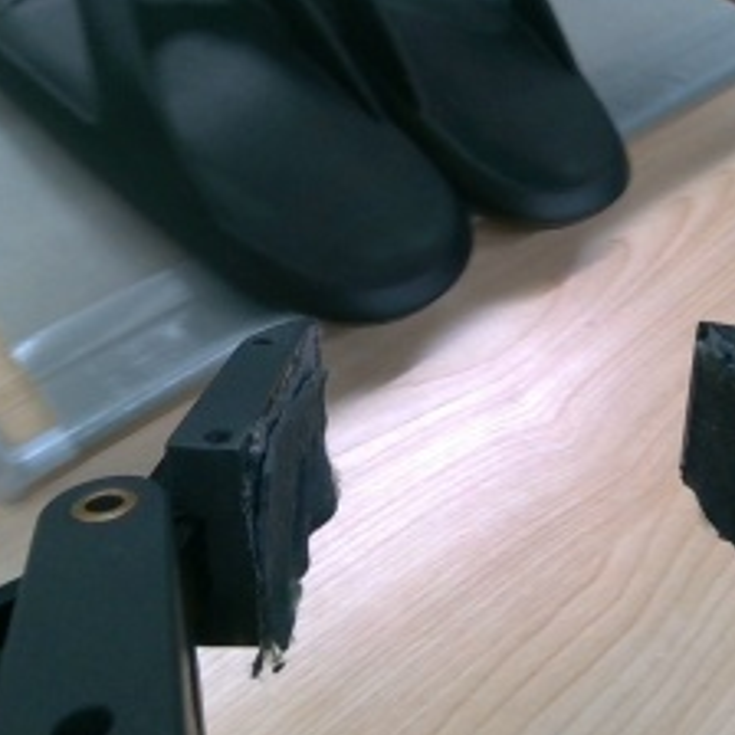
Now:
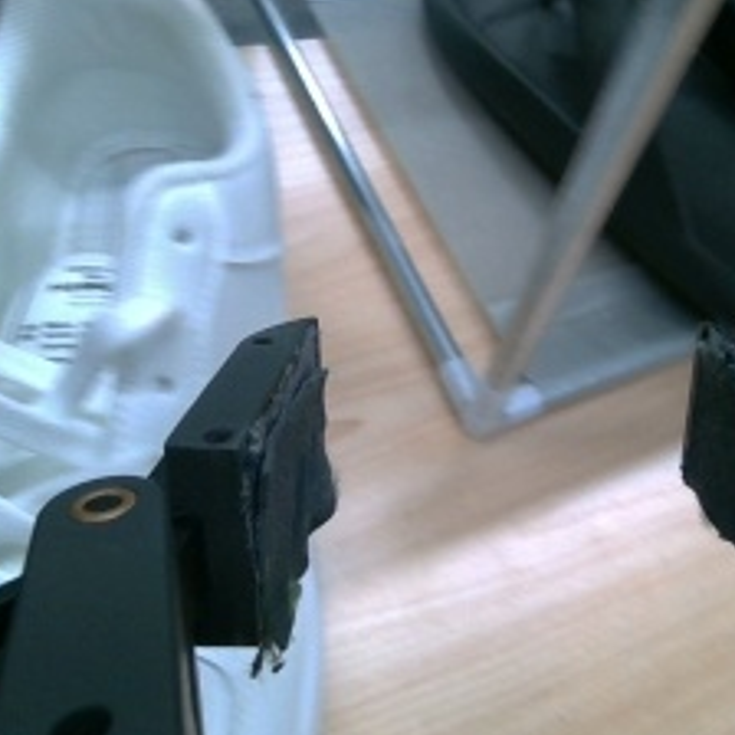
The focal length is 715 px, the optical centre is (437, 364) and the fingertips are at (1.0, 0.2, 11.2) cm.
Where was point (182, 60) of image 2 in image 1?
out of view
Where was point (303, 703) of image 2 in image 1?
out of view
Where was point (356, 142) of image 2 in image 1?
out of view
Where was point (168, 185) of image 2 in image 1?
out of view
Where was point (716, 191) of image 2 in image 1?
[260, 161]
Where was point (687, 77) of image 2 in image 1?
[239, 35]
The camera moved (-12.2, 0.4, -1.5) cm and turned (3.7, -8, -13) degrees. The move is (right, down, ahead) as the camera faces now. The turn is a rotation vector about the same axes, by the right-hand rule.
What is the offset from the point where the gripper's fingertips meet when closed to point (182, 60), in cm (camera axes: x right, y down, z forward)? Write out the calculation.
Same point in image 1: out of view, so can't triangulate
Depth ~ 21.9 cm
Right of the camera = (x - centre x) * depth / focal length = (182 - 437) * 21.9 / 715 = -7.8 cm
Down from the camera = (y - centre y) * depth / focal length = (60 - 364) * 21.9 / 715 = -9.3 cm
From the fingertips = (right, down, depth) - fingertips = (-7.8, -9.3, 21.9) - (1.0, 0.2, 11.2) = (-8.8, -9.5, 10.7) cm
Would closing now pinch that exact spot? no
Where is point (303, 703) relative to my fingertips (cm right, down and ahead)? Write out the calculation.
Same point in image 1: out of view, so can't triangulate
Depth ~ 19.1 cm
Right of the camera = (x - centre x) * depth / focal length = (303 - 437) * 19.1 / 715 = -3.6 cm
Down from the camera = (y - centre y) * depth / focal length = (703 - 364) * 19.1 / 715 = 9.1 cm
From the fingertips = (right, down, depth) - fingertips = (-3.6, 9.1, 19.1) - (1.0, 0.2, 11.2) = (-4.6, 8.9, 7.9) cm
Would closing now pinch that exact spot? no
